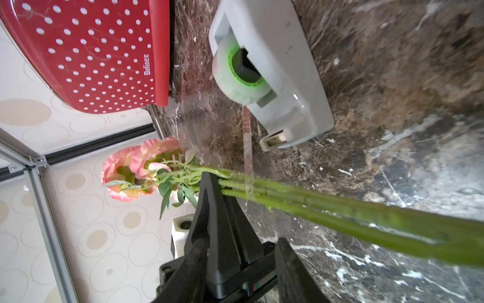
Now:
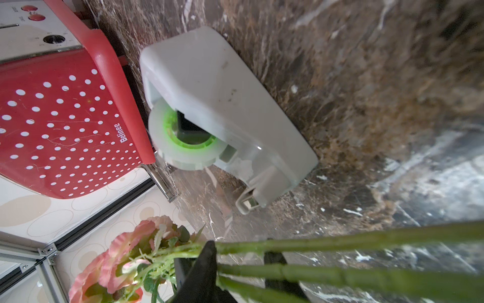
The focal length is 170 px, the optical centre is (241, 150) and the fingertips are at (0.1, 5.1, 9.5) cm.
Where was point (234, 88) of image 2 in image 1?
[291, 45]
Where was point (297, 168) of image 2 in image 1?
[319, 123]
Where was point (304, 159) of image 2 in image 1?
[326, 119]
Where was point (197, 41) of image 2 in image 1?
out of view
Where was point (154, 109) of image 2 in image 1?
[221, 41]
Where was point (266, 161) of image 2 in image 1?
[297, 112]
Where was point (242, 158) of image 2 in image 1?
[278, 104]
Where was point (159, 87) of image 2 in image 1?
[234, 23]
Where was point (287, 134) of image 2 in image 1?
[318, 97]
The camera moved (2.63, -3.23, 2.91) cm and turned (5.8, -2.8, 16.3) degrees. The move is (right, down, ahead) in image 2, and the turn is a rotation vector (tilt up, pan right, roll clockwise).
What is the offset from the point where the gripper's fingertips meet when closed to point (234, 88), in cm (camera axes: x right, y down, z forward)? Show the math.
In image 1: (291, 45)
Lens distortion: small
Without the rotation = (291, 45) rotated by (-5.8, 2.8, -16.3) degrees = (269, 56)
Parallax in x = 269 − 234 = 35 px
Pixels from centre = 269 − 241 = 28 px
Depth = (focal length × move right − pixels from centre × move ahead) ÷ parallax = (170 × 2.63 − 28 × 2.91) ÷ 35 = (447.1 − 81.48) ÷ 35 = 365.62 ÷ 35 = 10.4 cm
Right of the camera ≈ -0.4 cm
Down from the camera ≈ -3.6 cm
Offset = (right, down, depth) − fingertips = (-0.4, -3.6, 10.4) − (0.1, 5.1, 9.5) = (-0.5, -8.7, 0.9) cm
Between the fingers? no
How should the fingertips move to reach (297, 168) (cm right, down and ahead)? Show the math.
In image 1: (319, 123)
Lens distortion: small
Without the rotation = (319, 123) rotated by (-5.8, 2.8, -16.3) degrees = (319, 118)
Parallax in y = 118 − 168 = -50 px
Pixels from centre = 118 − 150 = -32 px
Depth = (focal length × move down − pixels from centre × move ahead) ÷ parallax = (170 × (-3.23) − (-32) × 2.91) ÷ (-50) = (-549.1 − (-93.12)) ÷ (-50) = -455.98 ÷ (-50) = 9.1 cm
Right of the camera = (x − centre x) × depth ÷ focal length = (297 − 241) × 9.1 ÷ 170 = 3.0 cm
Down from the camera = (y − centre y) × depth ÷ focal length = (168 − 150) × 9.1 ÷ 170 = 1.0 cm
Offset = (right, down, depth) − fingertips = (3.0, 1.0, 9.1) − (0.1, 5.1, 9.5) = (2.9, -4.1, -0.4) cm
Between the fingers? no
